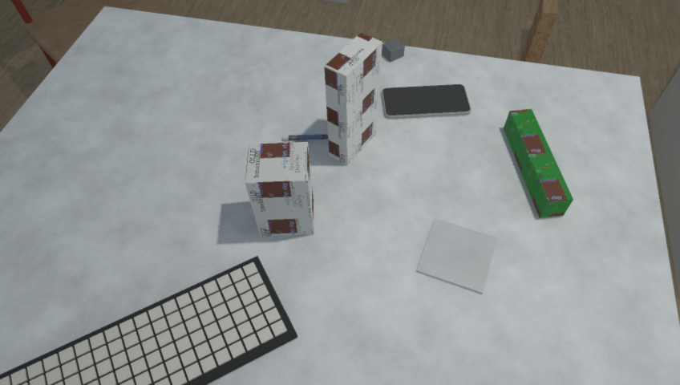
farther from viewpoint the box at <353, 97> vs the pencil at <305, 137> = The pencil.
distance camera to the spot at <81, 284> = 71 centimeters.
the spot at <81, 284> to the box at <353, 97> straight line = 46 centimeters.
